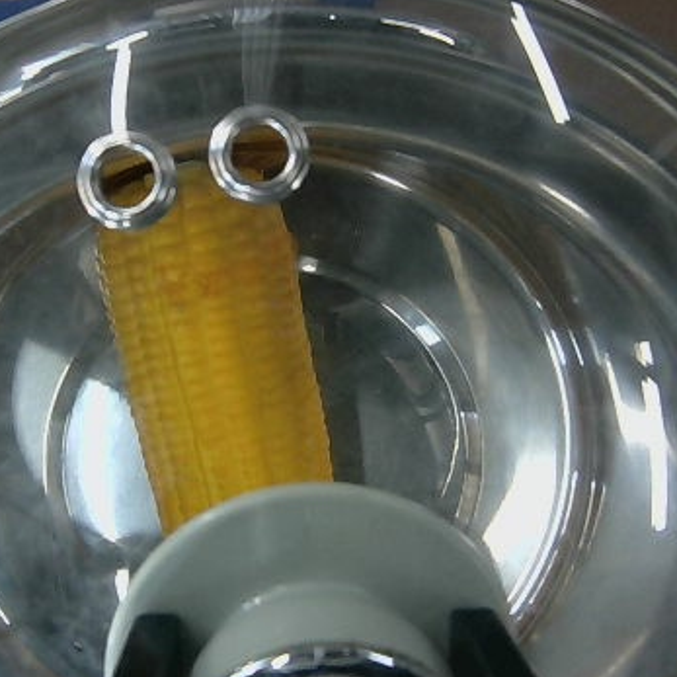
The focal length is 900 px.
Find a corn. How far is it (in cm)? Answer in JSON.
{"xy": [211, 365], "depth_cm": 21.8}
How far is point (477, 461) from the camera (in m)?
0.278
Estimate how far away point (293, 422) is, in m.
0.228
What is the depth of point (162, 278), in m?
0.214
